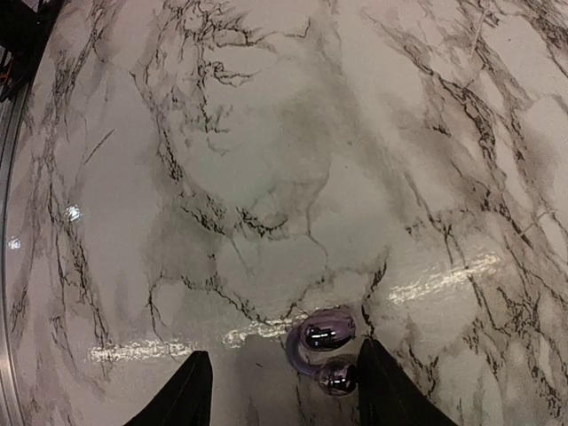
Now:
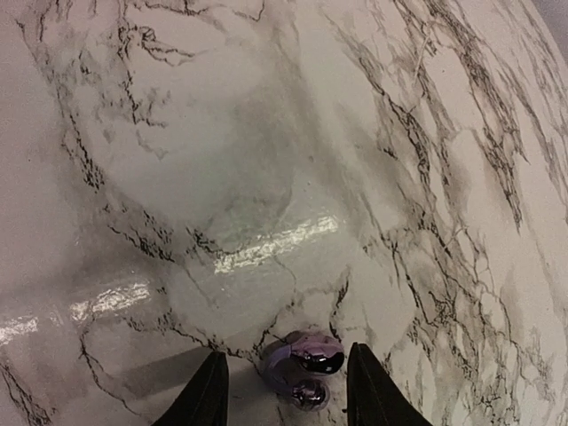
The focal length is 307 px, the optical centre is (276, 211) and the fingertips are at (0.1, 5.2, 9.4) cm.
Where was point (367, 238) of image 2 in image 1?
[412, 218]
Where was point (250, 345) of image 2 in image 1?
[278, 315]
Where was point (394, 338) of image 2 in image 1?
[445, 340]
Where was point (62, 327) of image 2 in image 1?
[139, 281]
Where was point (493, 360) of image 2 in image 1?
out of view
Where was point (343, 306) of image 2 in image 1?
[378, 290]
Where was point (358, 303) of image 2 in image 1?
[398, 290]
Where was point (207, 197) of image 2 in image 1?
[254, 182]
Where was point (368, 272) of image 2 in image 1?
[412, 256]
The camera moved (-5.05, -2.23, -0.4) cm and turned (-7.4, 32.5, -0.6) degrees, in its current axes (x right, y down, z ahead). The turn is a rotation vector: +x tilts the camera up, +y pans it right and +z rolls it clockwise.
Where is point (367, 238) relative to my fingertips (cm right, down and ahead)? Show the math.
In image 1: (412, 218)
Lens distortion: small
Corrected for the turn = (412, 218) rotated by (7.4, -32.5, 0.6) degrees = (230, 179)
Shift in x = 230 - 367 = -137 px
Pixels from centre = 230 - 276 = -46 px
Depth = (focal length · move right - pixels from centre · move ahead) / shift = (307 · (-5.05) - (-46) · (-0.4)) / (-137) = (-1550.35 - 18.4) / (-137) = -1568.75 / (-137) = 11.5 cm
Right of the camera = (x - centre x) · depth / focal length = (367 - 276) · 11.5 / 307 = 3.4 cm
Down from the camera = (y - centre y) · depth / focal length = (238 - 211) · 11.5 / 307 = 1.0 cm
Offset = (right, down, depth) - fingertips = (3.4, 1.0, 11.5) - (0.1, 5.2, 9.4) = (3.3, -4.2, 2.1) cm
Between the fingers? no
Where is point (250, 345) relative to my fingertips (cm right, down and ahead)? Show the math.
In image 1: (278, 315)
Lens distortion: small
Corrected for the turn = (278, 315) rotated by (7.4, -32.5, 0.6) degrees = (86, 285)
Shift in x = 86 - 250 = -164 px
Pixels from centre = 86 - 276 = -190 px
Depth = (focal length · move right - pixels from centre · move ahead) / shift = (307 · (-5.05) - (-190) · (-0.4)) / (-164) = (-1550.35 - 76) / (-164) = -1626.35 / (-164) = 9.9 cm
Right of the camera ≈ -0.9 cm
Down from the camera ≈ 4.7 cm
Offset = (right, down, depth) - fingertips = (-0.9, 4.7, 9.9) - (0.1, 5.2, 9.4) = (-1.0, -0.5, 0.5) cm
Between the fingers? maybe
